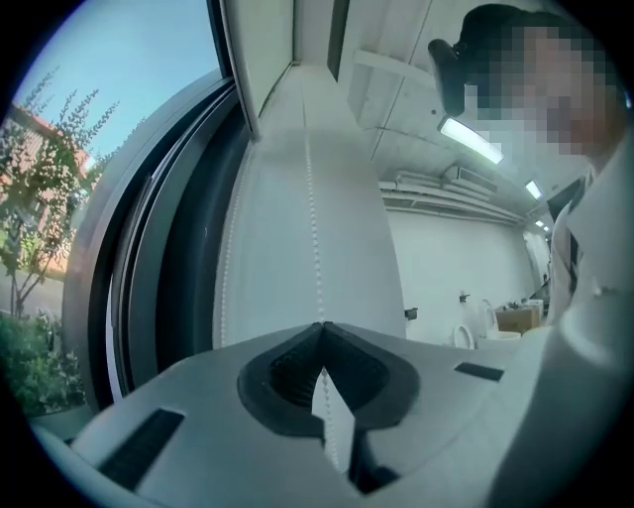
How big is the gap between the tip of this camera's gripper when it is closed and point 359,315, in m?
0.060

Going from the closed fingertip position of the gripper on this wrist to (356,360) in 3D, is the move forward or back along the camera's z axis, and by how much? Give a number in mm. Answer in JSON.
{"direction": "back", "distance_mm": 38}

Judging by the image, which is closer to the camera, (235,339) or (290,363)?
(290,363)

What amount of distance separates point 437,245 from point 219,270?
2.586m

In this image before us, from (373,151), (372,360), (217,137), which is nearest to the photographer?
(372,360)

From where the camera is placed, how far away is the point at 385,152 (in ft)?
4.835

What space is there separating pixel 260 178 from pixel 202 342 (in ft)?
0.748

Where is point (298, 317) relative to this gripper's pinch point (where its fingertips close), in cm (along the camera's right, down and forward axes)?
(-3.0, 1.9, 4.6)

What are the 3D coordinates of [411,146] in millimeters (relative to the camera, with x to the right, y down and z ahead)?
(1069, -1224, 1350)

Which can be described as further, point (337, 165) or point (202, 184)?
point (337, 165)

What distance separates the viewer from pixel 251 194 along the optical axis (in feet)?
0.637

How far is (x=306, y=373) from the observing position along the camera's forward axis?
0.266 ft

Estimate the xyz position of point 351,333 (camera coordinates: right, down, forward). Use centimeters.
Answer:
(2.1, 5.2, 8.7)

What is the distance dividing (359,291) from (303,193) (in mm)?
144

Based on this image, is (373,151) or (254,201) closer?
(254,201)

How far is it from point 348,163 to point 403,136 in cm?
174.4

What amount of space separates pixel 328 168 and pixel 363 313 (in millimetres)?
212

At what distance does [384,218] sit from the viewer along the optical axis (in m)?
0.194

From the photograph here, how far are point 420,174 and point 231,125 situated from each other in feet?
7.678

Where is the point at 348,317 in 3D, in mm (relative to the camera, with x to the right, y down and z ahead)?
(32, 71, 155)

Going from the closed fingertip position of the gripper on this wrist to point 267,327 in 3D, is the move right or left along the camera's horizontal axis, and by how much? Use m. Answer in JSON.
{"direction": "left", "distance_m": 0.064}

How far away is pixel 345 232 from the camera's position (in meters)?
0.184

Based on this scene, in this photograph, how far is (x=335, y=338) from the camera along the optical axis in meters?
0.088

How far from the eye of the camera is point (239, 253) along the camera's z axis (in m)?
0.167

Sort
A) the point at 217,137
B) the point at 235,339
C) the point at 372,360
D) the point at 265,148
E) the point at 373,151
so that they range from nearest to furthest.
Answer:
the point at 372,360
the point at 235,339
the point at 217,137
the point at 265,148
the point at 373,151

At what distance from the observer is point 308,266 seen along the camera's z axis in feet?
0.562

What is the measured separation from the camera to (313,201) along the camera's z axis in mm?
194
